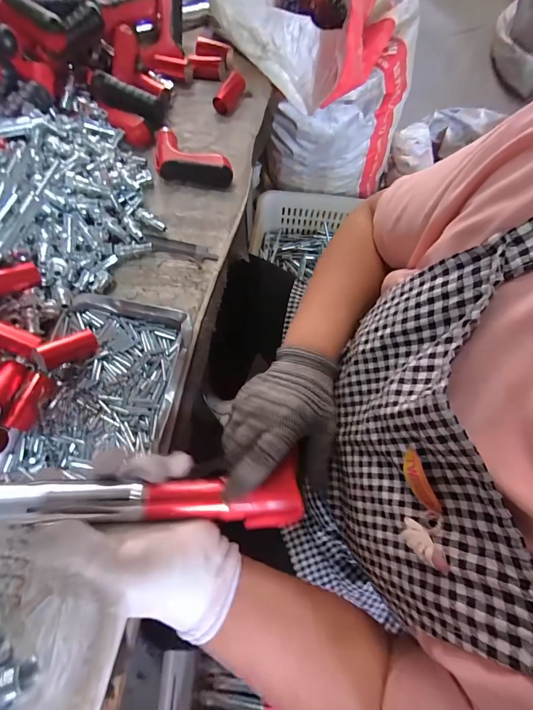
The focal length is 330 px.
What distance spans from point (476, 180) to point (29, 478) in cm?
49.0

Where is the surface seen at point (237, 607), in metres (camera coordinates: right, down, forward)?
(-0.021, 0.175, 0.226)

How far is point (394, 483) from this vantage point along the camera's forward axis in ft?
0.813

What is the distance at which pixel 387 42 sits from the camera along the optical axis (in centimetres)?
62.4

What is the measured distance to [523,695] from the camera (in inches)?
5.91

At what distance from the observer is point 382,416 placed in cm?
25.0

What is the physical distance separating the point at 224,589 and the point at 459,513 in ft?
0.523

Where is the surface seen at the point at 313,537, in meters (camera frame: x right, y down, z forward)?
(0.067, 0.257, 0.461)

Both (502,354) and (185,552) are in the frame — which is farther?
(185,552)

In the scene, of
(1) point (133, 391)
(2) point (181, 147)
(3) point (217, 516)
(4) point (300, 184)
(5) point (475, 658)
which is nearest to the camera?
(5) point (475, 658)

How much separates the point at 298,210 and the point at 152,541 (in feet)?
3.003

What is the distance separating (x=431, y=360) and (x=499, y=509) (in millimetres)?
94

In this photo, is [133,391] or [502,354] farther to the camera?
[133,391]

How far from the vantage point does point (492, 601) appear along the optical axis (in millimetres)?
171

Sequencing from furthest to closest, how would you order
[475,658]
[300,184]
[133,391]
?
1. [300,184]
2. [133,391]
3. [475,658]

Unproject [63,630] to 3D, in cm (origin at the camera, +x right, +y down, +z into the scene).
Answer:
(-20.9, 28.3, 33.1)

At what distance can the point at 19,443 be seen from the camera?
1.186 ft

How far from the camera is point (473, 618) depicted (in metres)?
0.177

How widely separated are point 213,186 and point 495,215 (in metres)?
0.413

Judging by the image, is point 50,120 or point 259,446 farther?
point 50,120

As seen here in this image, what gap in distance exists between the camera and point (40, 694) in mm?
306

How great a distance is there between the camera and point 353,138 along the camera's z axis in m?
0.767

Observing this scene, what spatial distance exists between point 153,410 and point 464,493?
1.026ft
